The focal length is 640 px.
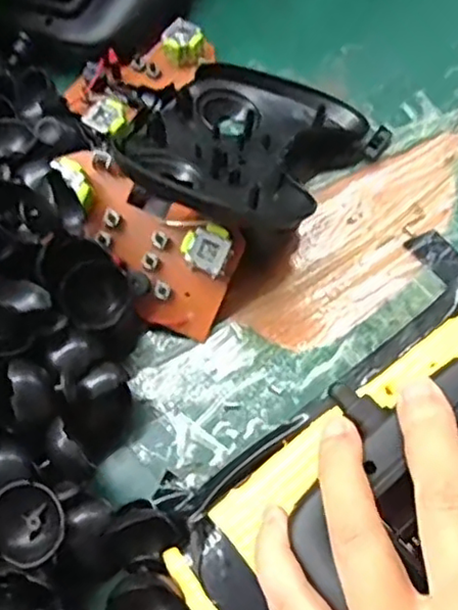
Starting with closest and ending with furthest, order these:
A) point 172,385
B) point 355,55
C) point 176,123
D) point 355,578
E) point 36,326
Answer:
point 355,578 → point 36,326 → point 172,385 → point 176,123 → point 355,55

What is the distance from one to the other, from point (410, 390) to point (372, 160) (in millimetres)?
153

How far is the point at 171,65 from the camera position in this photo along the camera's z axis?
0.357 meters

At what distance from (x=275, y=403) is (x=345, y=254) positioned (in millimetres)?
81

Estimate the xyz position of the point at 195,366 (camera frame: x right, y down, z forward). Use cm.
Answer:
(-1.4, 2.7, 27.7)

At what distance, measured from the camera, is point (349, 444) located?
0.653 feet

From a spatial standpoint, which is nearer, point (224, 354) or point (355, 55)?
point (224, 354)

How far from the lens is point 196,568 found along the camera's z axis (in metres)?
0.218

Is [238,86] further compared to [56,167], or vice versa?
[238,86]

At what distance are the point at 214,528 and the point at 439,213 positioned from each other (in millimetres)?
182

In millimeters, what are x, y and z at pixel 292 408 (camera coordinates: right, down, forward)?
(27, 43, 264)

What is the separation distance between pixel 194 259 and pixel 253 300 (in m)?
0.036

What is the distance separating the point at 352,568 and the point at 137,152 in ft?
0.654

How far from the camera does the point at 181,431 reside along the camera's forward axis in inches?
10.32

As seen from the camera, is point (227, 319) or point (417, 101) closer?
point (227, 319)

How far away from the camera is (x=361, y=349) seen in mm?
274

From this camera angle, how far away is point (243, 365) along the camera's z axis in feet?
0.904

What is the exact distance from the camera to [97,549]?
0.229 metres

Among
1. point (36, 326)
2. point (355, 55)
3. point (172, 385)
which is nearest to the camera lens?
point (36, 326)

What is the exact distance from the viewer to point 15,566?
204 millimetres

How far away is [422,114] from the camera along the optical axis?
0.339 metres

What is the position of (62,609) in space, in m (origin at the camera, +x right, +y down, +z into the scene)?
(-0.061, 0.112, 0.224)

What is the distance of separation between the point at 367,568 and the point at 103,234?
0.181 metres
